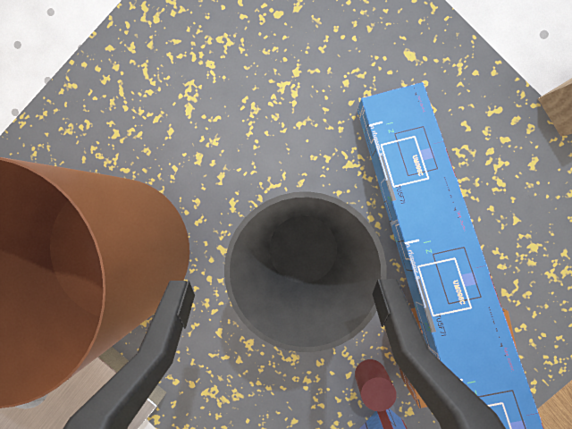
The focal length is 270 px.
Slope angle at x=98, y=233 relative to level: 89 deg
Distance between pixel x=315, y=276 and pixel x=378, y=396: 9.9 cm
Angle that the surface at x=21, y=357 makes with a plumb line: 1 deg
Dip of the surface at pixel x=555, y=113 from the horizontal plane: 90 deg
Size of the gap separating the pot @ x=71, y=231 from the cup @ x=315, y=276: 5.2 cm
